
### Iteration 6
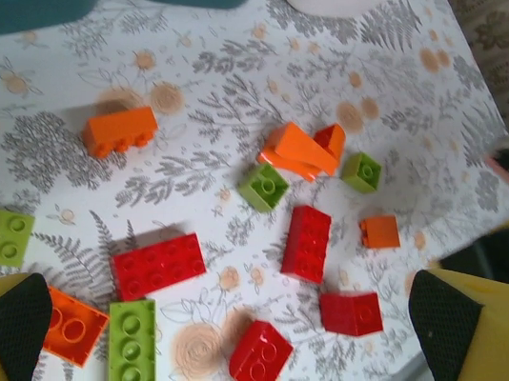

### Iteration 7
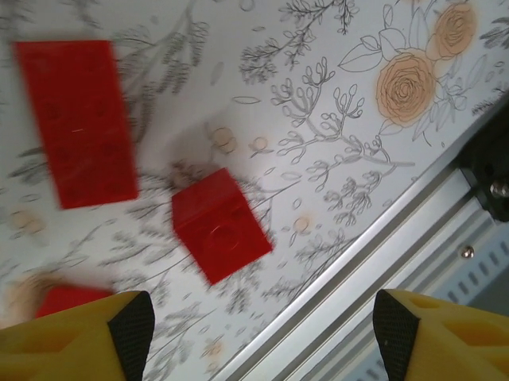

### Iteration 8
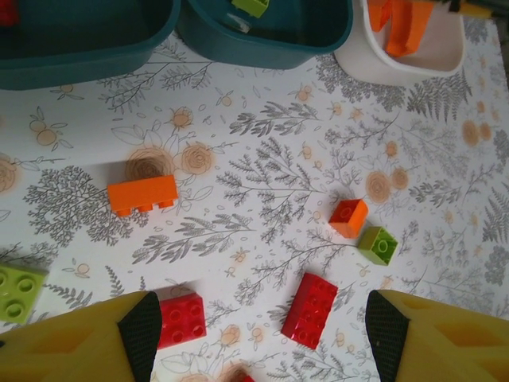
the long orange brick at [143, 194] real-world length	5 centimeters.
